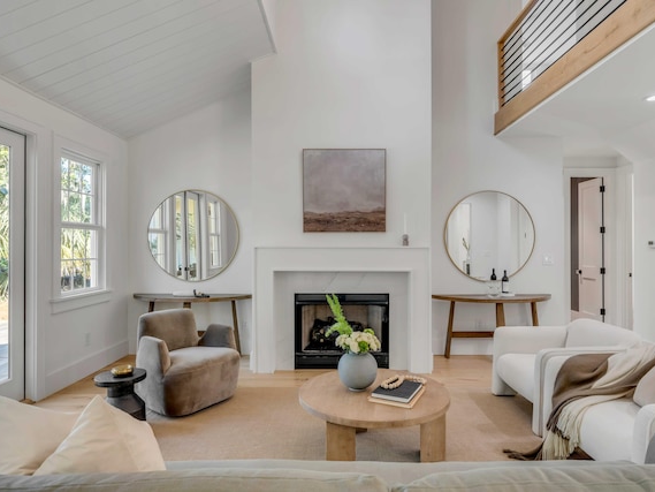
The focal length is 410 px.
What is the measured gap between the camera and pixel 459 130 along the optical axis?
4.64 metres

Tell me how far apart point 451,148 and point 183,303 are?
3.48 metres

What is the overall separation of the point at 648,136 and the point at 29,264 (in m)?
5.59

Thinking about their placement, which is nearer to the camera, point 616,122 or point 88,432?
point 88,432

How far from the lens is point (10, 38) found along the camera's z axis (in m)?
2.68

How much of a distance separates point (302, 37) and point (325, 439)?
3.67 metres

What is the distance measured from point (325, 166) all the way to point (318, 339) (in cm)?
176

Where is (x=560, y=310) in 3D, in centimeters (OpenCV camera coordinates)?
(264, 73, 457)

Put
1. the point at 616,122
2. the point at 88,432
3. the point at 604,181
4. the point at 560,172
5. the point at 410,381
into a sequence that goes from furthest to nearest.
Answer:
the point at 604,181 → the point at 560,172 → the point at 616,122 → the point at 410,381 → the point at 88,432

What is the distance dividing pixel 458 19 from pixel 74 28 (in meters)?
3.90

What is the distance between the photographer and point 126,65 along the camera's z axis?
3.40 metres

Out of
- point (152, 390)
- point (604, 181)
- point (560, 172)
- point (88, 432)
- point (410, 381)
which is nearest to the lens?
point (88, 432)

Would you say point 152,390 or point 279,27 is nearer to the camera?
point 152,390

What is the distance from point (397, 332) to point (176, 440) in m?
2.29

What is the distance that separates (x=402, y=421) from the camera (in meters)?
2.03

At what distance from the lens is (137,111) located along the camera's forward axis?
165 inches

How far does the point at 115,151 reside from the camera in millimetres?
4489

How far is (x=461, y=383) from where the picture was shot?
3.67 m

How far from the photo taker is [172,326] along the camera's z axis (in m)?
3.49

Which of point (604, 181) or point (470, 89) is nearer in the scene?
point (470, 89)

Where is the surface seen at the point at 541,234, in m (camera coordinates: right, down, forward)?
(2.44, -0.13, 4.60)

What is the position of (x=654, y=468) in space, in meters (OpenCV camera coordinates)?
(0.69, 0.47, 0.85)

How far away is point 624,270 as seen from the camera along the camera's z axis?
218 inches
